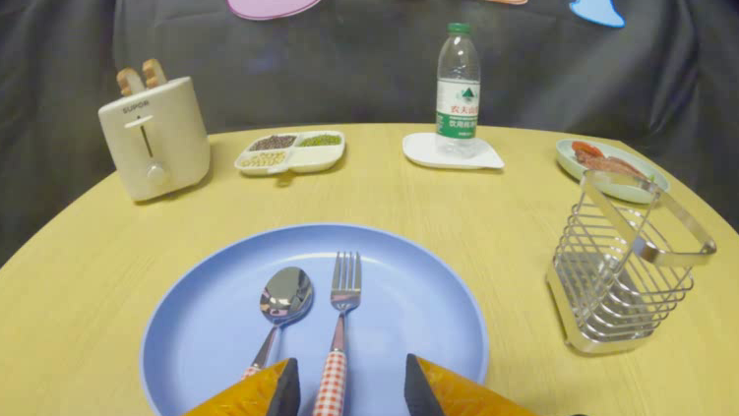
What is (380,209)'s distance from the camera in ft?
1.118

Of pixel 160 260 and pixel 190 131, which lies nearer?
pixel 160 260

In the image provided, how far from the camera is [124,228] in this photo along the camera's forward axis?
0.319 m

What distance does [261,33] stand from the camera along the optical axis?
0.609 m

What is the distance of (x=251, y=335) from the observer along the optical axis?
185 millimetres

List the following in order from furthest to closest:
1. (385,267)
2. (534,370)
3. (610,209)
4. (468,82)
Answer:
(468,82)
(385,267)
(534,370)
(610,209)

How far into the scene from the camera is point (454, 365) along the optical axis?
156 millimetres

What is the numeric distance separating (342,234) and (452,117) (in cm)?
28.2

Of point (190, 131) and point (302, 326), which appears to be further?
point (190, 131)

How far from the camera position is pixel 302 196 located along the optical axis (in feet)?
1.220

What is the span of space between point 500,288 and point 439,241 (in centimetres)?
7.8

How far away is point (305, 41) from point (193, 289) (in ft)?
2.142

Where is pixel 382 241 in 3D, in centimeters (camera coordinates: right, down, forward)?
(1.0, 2.9, 24.8)

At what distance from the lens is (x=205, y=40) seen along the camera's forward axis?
0.607 m

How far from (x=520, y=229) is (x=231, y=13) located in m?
0.775

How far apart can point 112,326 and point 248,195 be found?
0.790ft

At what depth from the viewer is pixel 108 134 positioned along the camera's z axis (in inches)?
12.26

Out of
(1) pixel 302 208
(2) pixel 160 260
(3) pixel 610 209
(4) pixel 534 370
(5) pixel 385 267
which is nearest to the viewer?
(3) pixel 610 209

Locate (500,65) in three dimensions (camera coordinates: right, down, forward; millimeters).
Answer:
(298, -380, 627)

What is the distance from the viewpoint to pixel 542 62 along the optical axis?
0.604m

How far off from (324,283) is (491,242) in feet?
0.525

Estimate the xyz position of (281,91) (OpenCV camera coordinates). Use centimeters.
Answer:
(-20.0, -31.6, 69.3)

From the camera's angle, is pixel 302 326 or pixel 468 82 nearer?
pixel 302 326
